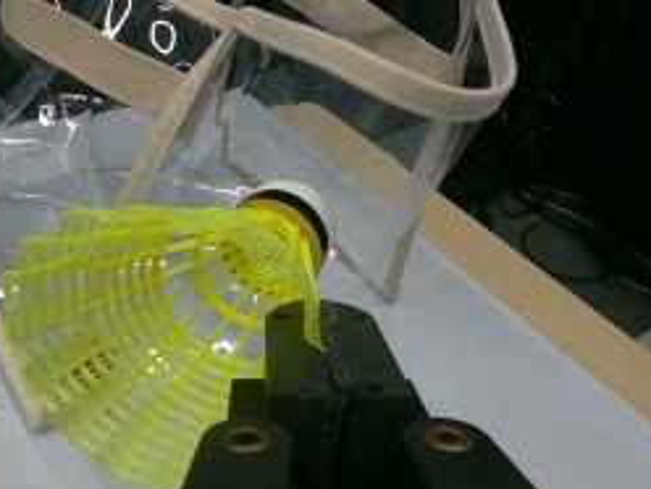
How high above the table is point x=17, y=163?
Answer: 2.3 cm
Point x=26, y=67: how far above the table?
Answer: 10.1 cm
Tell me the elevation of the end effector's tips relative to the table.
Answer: 17.8 cm
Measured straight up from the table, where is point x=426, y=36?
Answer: 16.9 cm
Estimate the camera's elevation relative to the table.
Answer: 26.0 cm
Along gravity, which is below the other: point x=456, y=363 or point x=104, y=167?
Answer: Point x=456, y=363
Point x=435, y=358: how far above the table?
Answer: 0.0 cm
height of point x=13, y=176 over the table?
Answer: 1.7 cm
